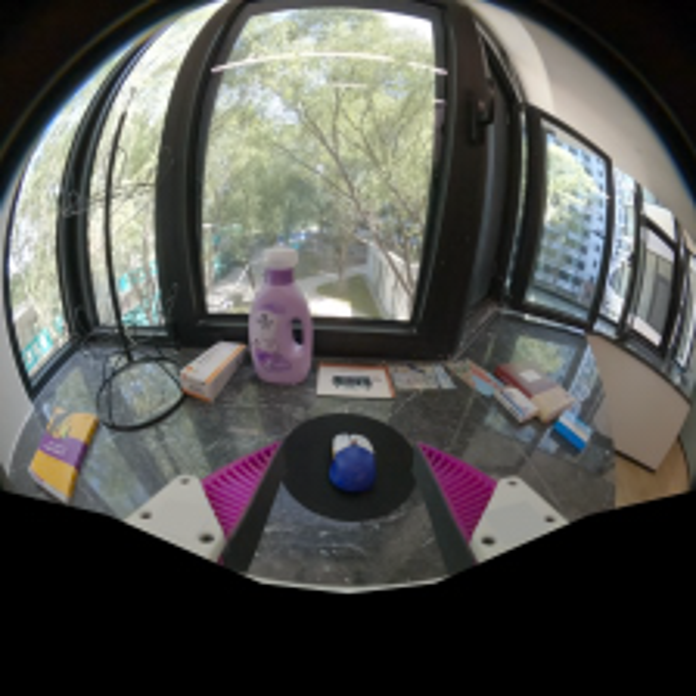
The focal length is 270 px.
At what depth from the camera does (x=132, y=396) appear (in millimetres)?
444

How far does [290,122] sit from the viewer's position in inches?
16.89

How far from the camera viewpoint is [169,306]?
55.2cm

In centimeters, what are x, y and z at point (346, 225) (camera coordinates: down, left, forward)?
(-27.4, 0.5, 56.9)

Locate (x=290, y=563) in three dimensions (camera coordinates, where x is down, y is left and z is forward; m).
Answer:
(0.258, 0.069, 0.238)

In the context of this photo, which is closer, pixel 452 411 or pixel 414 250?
pixel 452 411

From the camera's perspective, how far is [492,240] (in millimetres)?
958

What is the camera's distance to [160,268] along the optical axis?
51.5 centimetres

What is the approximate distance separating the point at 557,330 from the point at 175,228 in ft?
5.16

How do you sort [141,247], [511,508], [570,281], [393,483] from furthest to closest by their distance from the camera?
[570,281]
[141,247]
[393,483]
[511,508]

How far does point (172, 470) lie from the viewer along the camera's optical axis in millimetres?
323

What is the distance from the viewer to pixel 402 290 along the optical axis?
654 mm

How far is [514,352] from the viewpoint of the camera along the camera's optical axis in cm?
79.0

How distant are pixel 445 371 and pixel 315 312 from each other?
359 mm

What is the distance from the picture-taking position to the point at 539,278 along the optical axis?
1.09 m

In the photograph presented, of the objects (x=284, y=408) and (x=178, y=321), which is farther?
(x=178, y=321)

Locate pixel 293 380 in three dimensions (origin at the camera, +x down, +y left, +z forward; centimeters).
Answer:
(6.9, 11.3, 55.2)

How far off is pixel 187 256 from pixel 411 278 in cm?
53.0

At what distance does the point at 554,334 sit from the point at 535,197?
0.66 meters

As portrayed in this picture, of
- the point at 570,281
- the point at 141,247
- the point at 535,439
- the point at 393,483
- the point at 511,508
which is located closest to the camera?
the point at 511,508

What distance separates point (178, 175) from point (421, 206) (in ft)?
1.80

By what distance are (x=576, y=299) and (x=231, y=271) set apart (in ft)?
5.37

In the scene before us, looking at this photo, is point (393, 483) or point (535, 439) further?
point (535, 439)
